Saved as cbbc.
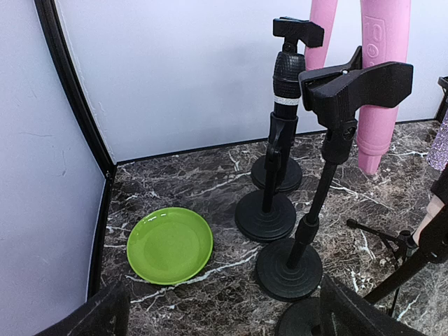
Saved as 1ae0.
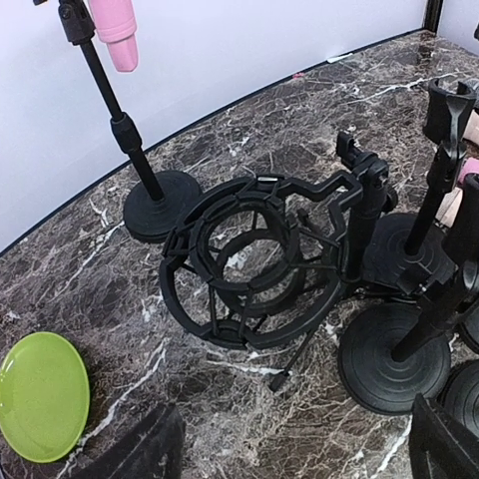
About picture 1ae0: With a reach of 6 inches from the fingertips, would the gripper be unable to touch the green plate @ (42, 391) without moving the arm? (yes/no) yes
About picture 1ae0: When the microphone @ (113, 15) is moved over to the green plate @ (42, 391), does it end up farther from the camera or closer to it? farther
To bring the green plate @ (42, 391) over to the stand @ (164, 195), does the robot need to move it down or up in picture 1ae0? up
